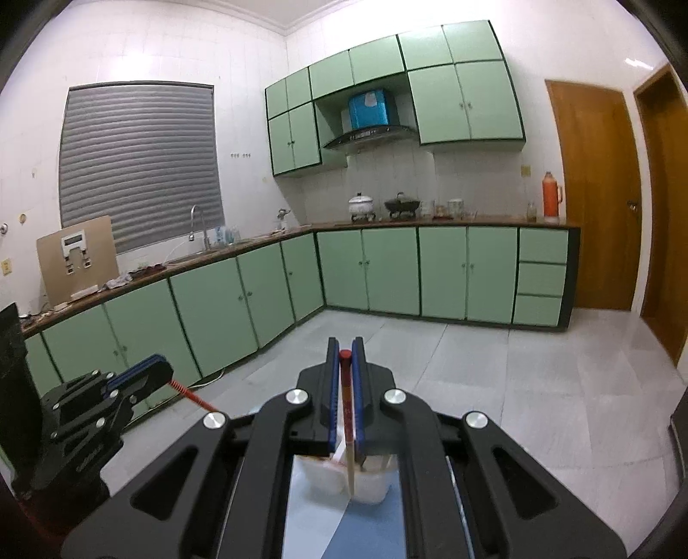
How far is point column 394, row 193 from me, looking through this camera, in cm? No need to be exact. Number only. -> 237
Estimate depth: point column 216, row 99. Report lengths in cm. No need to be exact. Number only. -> 182
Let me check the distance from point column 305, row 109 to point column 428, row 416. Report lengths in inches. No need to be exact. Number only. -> 104
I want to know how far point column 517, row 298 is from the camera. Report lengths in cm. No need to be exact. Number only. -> 156
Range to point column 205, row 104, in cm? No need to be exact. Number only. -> 173
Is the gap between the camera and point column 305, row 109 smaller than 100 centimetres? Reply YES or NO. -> NO
